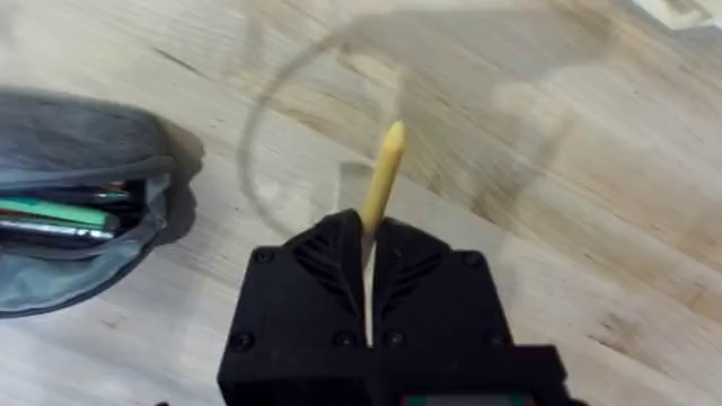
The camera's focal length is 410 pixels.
Input: The surface at (326, 184) or the surface at (668, 369): which one is nearer the camera?
Output: surface at (326, 184)
Input: Looking at this photo, what's the depth of the surface at (432, 161) (millimetres)?
Output: 281
Input: What's the z-distance of the surface at (34, 72) from the camera (millimetres)?
Output: 263
Input: Please tell me the depth of the surface at (475, 144) as seen from the camera. (in millimetres)
Output: 277
Input: distance camera the surface at (170, 134)
(in millimetres)
Output: 275
Input: In this picture, how far from the camera is the surface at (463, 44) (millimetres)?
Output: 258
Input: The surface at (463, 44) and the surface at (668, 369): distance (millimetres)?
Output: 306
